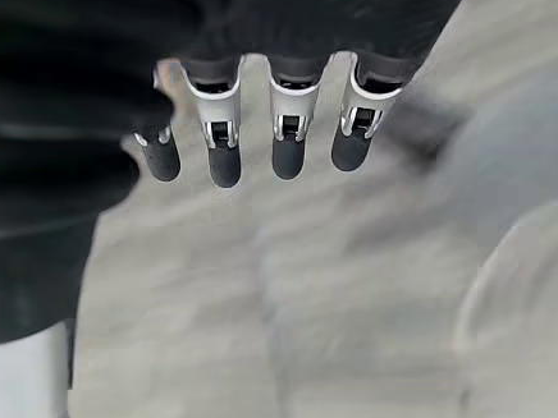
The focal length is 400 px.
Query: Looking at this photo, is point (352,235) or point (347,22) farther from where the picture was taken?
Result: point (352,235)
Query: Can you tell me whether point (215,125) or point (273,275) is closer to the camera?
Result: point (215,125)
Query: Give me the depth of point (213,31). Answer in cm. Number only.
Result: 7.0
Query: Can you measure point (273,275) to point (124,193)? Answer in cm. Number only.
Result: 64.2
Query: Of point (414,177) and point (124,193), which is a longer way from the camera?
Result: point (414,177)
